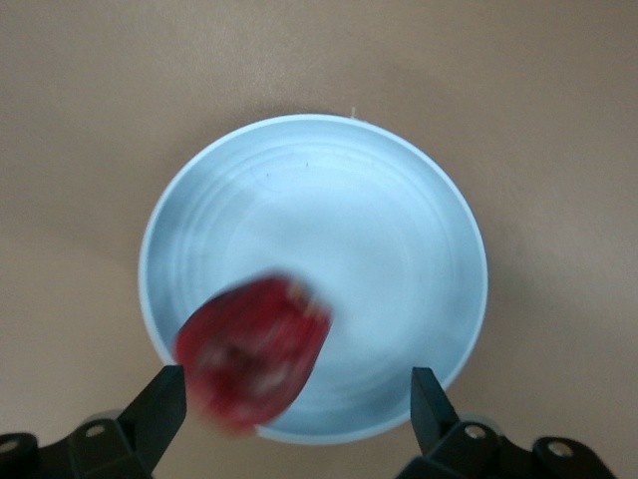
Between the blue plate at [399, 230] and the apple at [255, 351], the one lying at greater depth is the blue plate.
The distance between the lens and the point at [78, 338] is two hundred sixty-five millimetres.
The point at [383, 309] lies at roughly two hundred forty-eight millimetres from the camera.
